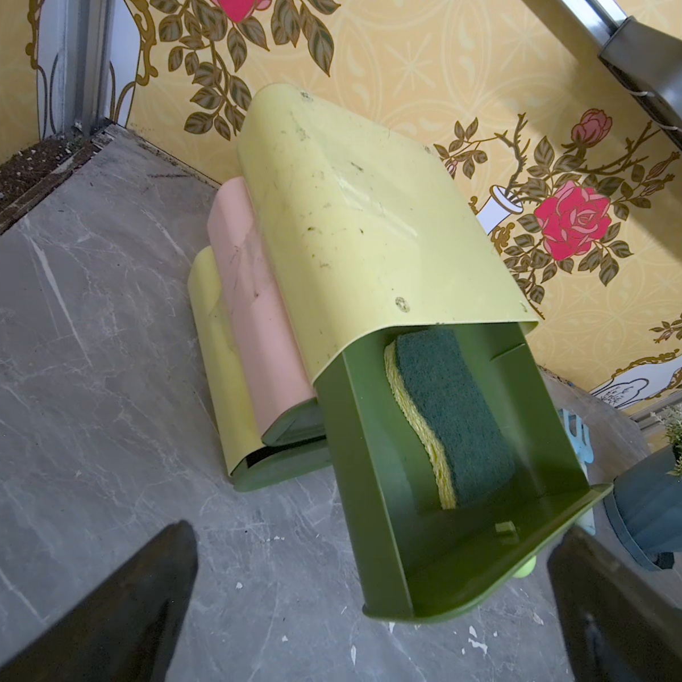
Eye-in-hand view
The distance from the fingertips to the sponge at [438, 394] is 173 millimetres.
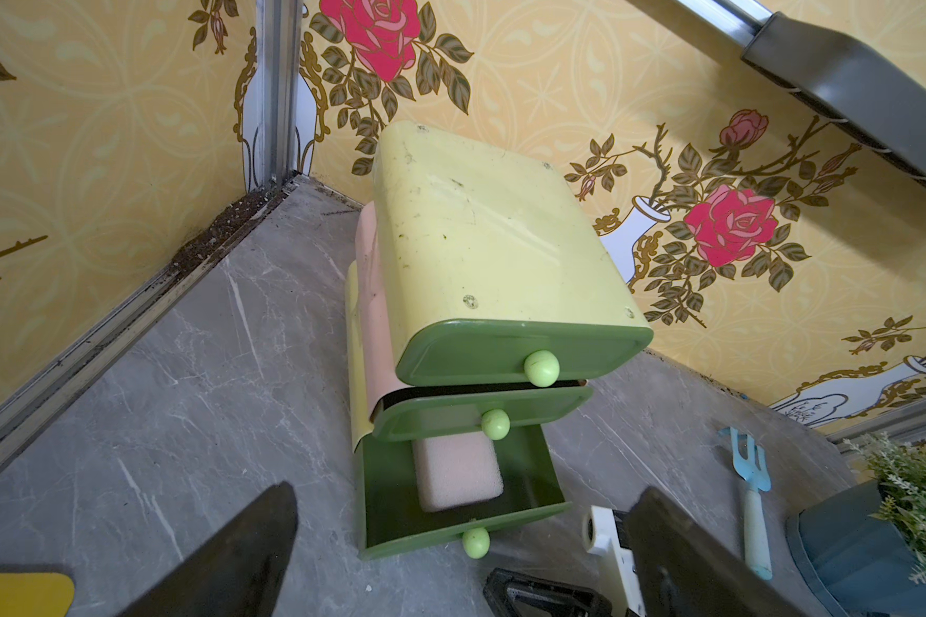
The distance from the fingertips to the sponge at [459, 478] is 232 millimetres.
